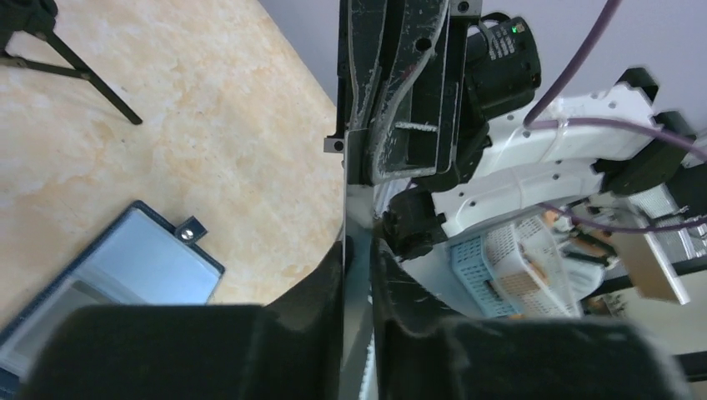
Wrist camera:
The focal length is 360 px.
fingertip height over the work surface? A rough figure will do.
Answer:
The fingertips are 9 inches off the work surface.
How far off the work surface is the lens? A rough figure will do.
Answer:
The camera is 12 inches above the work surface.
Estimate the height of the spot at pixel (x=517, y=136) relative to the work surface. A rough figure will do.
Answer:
Relative to the work surface, the height of the spot at pixel (x=517, y=136) is 11 inches.
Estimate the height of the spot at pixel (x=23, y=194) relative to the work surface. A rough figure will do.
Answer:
Measured up from the work surface, the spot at pixel (x=23, y=194) is at 0 inches.
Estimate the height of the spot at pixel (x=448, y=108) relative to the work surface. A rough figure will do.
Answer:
Measured up from the work surface, the spot at pixel (x=448, y=108) is at 11 inches.
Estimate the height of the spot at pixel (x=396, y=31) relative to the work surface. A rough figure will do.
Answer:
Relative to the work surface, the height of the spot at pixel (x=396, y=31) is 11 inches.
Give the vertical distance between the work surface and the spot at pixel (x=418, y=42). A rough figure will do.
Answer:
Relative to the work surface, the height of the spot at pixel (x=418, y=42) is 11 inches.
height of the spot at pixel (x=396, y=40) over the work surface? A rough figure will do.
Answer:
The spot at pixel (x=396, y=40) is 11 inches above the work surface.
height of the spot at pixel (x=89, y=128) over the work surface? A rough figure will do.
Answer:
Measured up from the work surface, the spot at pixel (x=89, y=128) is at 0 inches.
